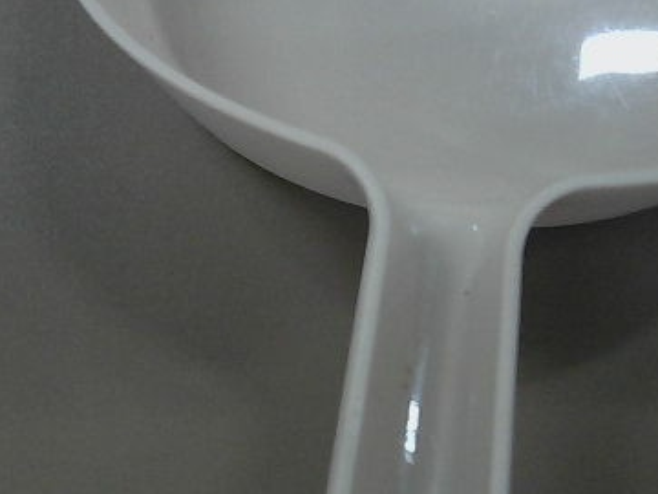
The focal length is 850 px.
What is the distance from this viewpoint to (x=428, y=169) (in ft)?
0.783

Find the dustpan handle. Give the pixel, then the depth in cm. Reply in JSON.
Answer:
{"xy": [419, 425], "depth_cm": 17.2}

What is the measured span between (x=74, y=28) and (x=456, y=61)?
0.370 feet

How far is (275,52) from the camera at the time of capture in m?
0.250

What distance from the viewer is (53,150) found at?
24.6 centimetres

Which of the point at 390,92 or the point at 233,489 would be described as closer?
the point at 233,489

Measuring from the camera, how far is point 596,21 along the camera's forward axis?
24.9 cm

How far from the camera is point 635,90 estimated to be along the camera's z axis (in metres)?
0.243

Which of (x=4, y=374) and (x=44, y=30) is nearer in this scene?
(x=4, y=374)

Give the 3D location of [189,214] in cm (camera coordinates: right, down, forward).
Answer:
(-3.9, -0.9, 24.0)

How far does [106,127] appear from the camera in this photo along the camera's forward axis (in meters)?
0.248

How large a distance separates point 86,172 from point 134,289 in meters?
0.037

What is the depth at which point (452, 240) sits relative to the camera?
182mm

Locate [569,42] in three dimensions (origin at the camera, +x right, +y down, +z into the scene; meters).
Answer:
(0.070, -0.060, 0.248)

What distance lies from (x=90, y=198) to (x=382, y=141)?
84 mm

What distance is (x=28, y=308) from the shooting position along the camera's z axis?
0.772 feet

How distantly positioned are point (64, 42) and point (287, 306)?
0.103m
